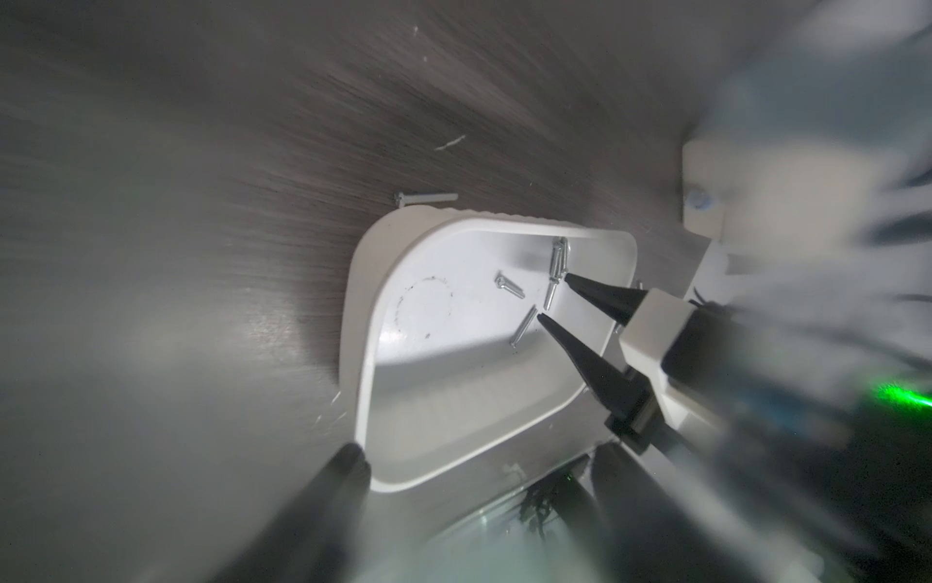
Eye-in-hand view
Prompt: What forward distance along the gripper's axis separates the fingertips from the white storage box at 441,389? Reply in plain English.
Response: 14.2 cm from the fingertips.

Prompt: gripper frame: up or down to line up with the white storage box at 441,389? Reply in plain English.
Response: The gripper should go down.

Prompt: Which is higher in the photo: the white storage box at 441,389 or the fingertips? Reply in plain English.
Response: In the photo, the white storage box at 441,389 appears higher than the fingertips.

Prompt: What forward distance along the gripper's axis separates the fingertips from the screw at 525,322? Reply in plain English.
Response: 20.7 cm from the fingertips.

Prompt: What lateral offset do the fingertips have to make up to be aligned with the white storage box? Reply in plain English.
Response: Best guess: 2.3 cm to the left.

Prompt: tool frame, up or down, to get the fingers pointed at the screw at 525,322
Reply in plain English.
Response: Go down.

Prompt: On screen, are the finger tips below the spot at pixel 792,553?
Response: No.

